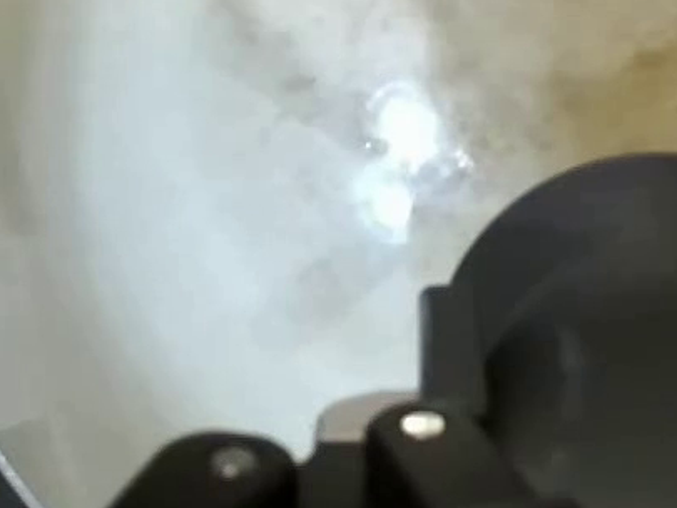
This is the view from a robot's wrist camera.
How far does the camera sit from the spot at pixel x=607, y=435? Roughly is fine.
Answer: about 16 centimetres
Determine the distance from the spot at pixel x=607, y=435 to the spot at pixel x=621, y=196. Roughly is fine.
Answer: about 3 centimetres
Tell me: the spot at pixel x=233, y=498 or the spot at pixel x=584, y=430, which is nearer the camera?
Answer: the spot at pixel x=233, y=498
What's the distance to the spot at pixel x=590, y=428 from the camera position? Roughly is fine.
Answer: about 16 centimetres
